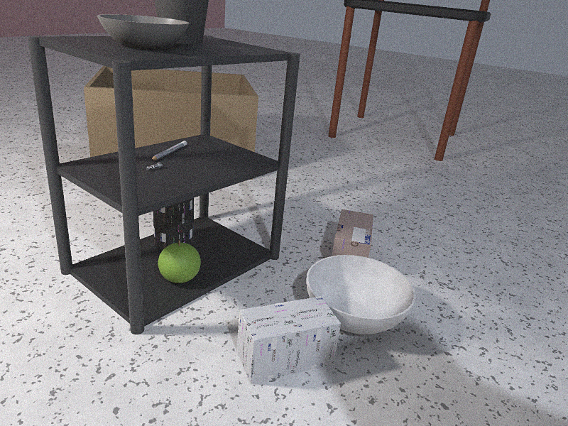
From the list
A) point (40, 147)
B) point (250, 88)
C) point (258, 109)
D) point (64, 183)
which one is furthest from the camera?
point (258, 109)

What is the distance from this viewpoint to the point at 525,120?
2.241 m

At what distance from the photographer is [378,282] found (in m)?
0.768

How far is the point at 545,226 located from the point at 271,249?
0.716m

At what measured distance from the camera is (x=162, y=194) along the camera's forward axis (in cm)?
62.3

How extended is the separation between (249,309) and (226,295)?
0.151 metres

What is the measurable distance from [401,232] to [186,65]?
0.635 m

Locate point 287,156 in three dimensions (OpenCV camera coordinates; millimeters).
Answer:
(7, -96, 772)

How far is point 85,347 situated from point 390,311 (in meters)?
0.453

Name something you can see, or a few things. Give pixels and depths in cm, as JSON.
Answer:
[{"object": "bowl", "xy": [143, 31], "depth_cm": 55.2}, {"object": "box", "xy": [287, 338], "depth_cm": 57.3}]

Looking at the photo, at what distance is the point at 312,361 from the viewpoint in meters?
0.610

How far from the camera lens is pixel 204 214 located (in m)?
0.962

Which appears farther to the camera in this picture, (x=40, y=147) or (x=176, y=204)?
(x=40, y=147)

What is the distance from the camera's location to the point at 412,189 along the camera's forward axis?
4.126ft

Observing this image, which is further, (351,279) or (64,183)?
(64,183)

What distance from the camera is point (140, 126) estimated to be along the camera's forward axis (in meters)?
1.089

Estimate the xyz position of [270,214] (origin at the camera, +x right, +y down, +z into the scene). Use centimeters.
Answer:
(-3.1, 0.4, 103.1)

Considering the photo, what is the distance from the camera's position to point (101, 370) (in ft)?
1.905
